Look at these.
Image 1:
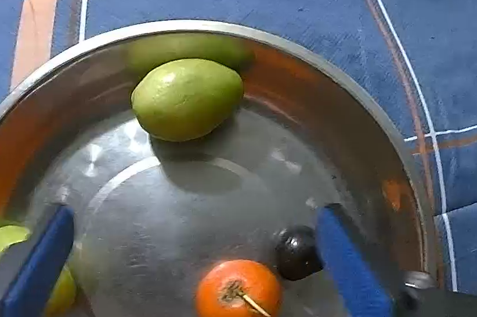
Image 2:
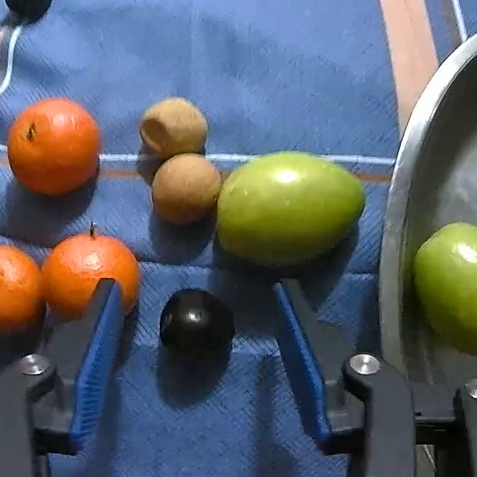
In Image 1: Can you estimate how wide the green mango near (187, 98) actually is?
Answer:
That'd be about 2.1 in.
